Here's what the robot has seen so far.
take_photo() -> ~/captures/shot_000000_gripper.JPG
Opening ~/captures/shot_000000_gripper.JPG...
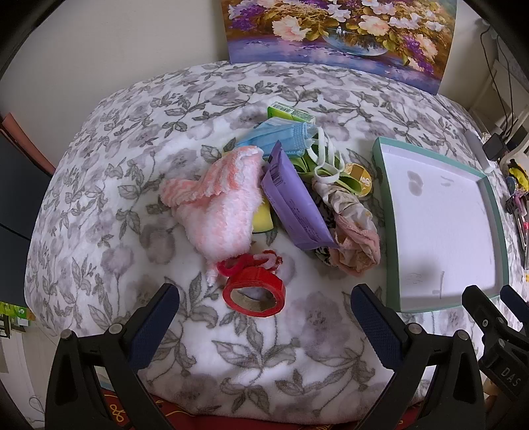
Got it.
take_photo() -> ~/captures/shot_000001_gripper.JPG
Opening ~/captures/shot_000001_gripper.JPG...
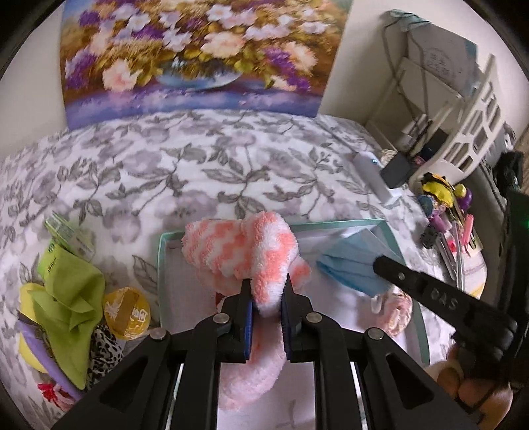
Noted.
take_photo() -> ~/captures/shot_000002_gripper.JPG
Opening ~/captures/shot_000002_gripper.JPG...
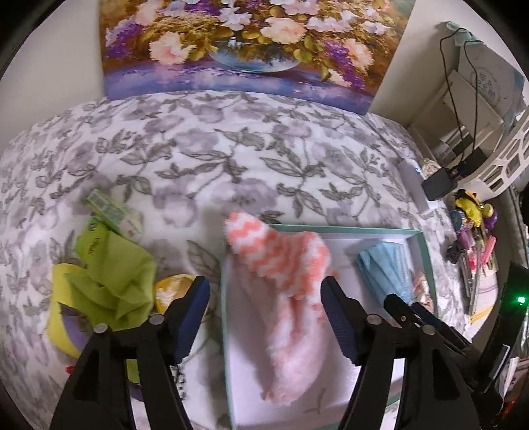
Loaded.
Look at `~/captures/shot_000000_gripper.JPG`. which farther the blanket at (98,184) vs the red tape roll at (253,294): The blanket
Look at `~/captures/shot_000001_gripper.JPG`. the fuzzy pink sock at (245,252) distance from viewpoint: 0.120m
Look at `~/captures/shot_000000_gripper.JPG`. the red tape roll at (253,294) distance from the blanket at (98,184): 0.340m
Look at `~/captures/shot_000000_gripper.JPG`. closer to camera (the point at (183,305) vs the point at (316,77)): The point at (183,305)
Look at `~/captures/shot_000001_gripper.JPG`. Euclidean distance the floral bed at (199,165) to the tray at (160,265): 0.161m
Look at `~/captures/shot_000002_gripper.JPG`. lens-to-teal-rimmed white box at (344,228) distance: 0.221m
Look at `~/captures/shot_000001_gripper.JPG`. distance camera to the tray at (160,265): 0.168m
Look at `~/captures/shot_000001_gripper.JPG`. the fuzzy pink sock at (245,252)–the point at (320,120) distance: 0.456m
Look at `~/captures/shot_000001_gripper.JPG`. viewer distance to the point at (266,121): 0.378m
